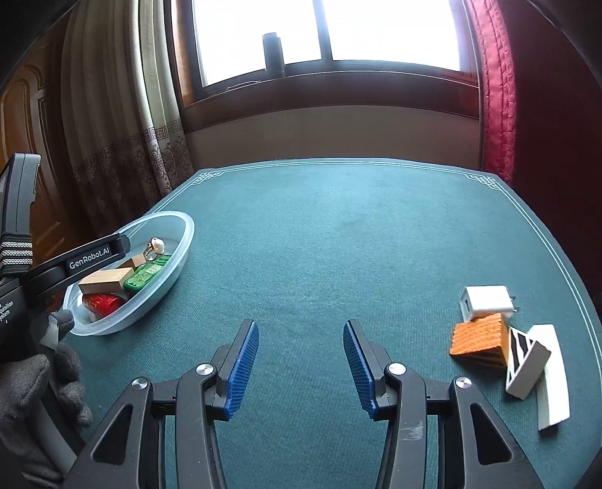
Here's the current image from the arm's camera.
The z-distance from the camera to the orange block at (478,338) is 12.1 centimetres.
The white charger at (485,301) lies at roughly 13.7 centimetres from the camera.
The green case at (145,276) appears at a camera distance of 19.4 centimetres.
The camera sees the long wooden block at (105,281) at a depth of 18.4 centimetres.
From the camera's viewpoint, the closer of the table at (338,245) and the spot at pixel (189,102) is the table at (338,245).
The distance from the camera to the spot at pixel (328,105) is 57.6 centimetres.
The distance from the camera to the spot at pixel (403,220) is 26.6 centimetres.
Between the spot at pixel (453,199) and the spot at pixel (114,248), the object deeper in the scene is the spot at pixel (453,199).
